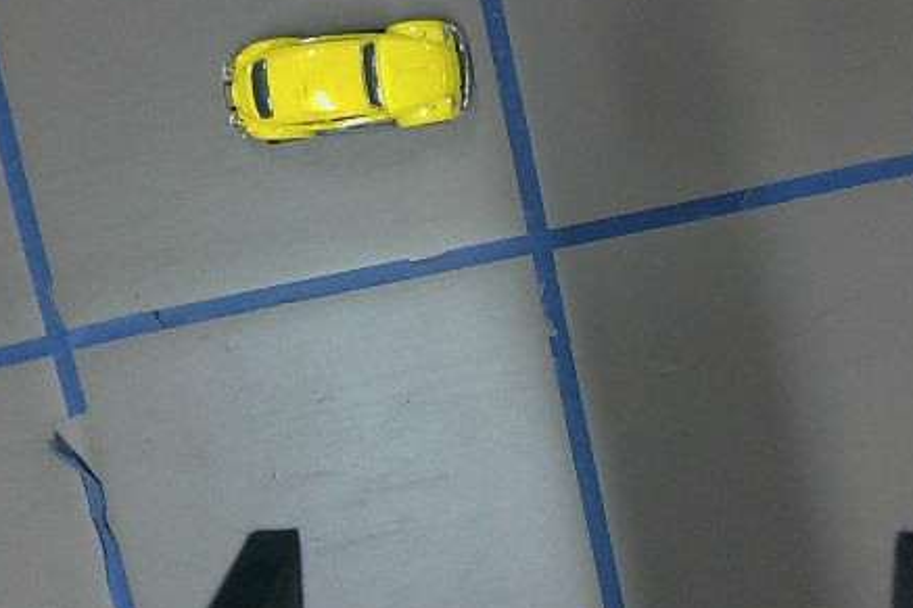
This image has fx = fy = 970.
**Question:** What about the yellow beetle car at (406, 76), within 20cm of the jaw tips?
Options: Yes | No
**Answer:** No

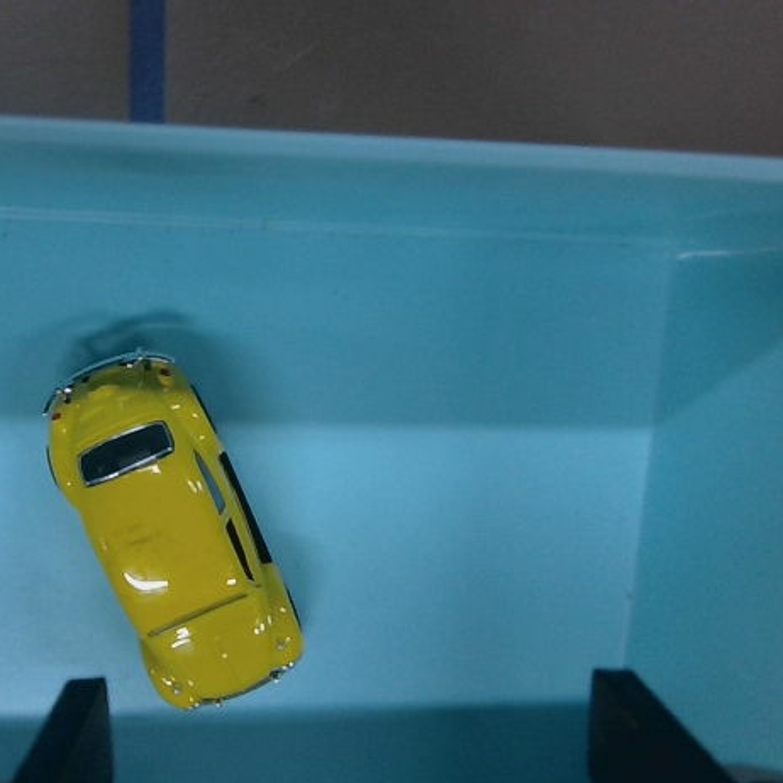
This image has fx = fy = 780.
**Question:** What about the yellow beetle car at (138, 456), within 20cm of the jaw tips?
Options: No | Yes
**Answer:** Yes

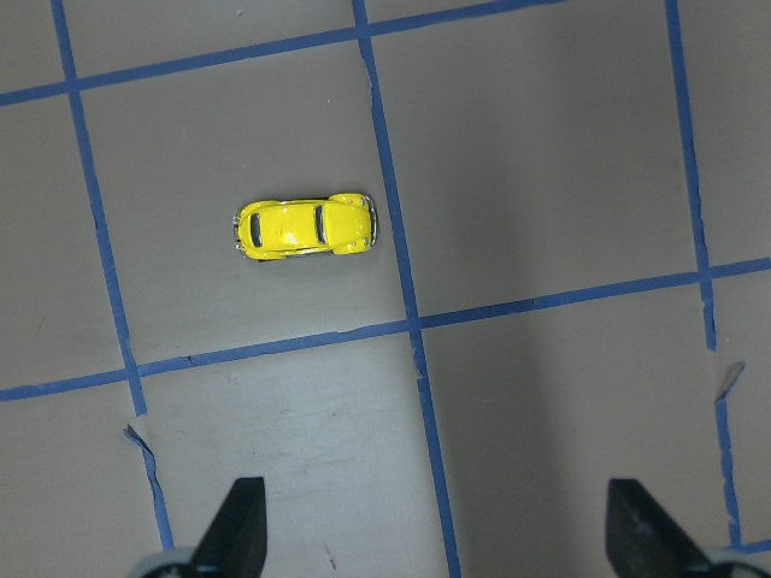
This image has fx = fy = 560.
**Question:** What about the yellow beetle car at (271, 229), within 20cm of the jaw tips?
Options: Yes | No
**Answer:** No

